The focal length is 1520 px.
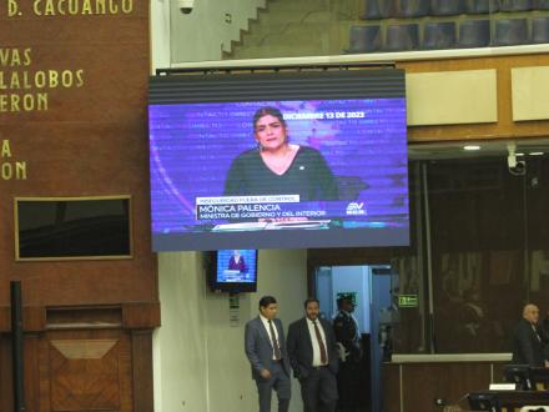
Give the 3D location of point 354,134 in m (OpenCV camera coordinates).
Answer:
(0.87, -0.78, 16.44)

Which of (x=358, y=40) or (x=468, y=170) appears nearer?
(x=358, y=40)

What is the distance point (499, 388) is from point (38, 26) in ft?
21.1

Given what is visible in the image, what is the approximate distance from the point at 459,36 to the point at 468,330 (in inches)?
200

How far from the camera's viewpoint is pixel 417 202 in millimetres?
21050

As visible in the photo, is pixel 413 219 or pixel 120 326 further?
pixel 413 219

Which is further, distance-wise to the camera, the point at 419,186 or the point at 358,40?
the point at 419,186

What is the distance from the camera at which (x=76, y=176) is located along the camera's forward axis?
659 inches

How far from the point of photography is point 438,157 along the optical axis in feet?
67.7

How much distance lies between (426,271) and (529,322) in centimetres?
274

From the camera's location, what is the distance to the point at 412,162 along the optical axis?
21.0m

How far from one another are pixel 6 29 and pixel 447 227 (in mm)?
7131

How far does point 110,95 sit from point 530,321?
5862 mm

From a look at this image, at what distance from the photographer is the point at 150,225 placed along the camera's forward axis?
16.7m

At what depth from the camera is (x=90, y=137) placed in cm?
1678

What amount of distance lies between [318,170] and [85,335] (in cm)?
313

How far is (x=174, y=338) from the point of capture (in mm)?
17129

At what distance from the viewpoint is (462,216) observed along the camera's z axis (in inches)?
823

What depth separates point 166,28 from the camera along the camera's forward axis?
1744cm

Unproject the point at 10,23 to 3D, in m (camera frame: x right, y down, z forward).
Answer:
(-2.92, -2.02, 16.81)

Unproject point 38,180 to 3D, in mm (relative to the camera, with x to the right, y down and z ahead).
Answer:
(-2606, -282, 16746)
